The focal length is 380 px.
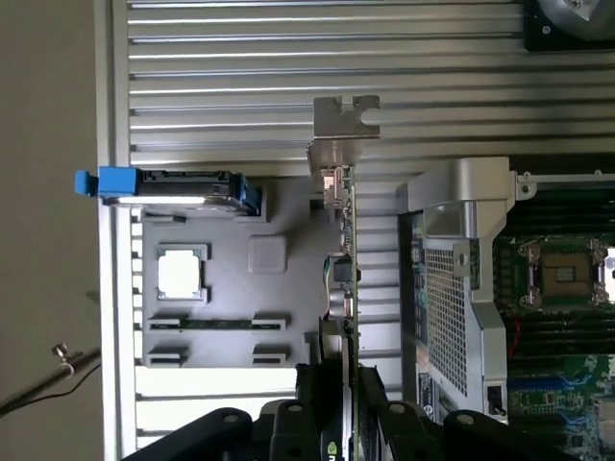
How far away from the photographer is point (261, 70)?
0.43 meters

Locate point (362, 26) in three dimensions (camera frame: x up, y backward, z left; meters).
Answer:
(0.239, -0.429, -0.064)

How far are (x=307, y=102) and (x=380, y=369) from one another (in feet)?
1.02

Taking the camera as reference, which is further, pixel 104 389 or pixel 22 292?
pixel 22 292

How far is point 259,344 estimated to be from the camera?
0.42m

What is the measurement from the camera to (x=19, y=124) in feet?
4.17

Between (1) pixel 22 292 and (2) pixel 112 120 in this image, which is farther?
(1) pixel 22 292

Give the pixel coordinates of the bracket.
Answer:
(343,119)

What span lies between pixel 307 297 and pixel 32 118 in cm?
134.9

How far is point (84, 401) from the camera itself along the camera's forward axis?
4.215 ft

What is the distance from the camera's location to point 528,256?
0.41m

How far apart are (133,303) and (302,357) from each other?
0.654ft

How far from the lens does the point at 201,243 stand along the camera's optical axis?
0.41m

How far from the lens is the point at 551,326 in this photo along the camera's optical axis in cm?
40.7

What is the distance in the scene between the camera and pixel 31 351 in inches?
49.97

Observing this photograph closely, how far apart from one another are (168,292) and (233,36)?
0.30 meters

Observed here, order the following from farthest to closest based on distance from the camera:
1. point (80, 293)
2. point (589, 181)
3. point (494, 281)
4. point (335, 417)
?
point (80, 293)
point (494, 281)
point (589, 181)
point (335, 417)

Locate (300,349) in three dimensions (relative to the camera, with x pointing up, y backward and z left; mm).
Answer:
(-126, -417, 7)
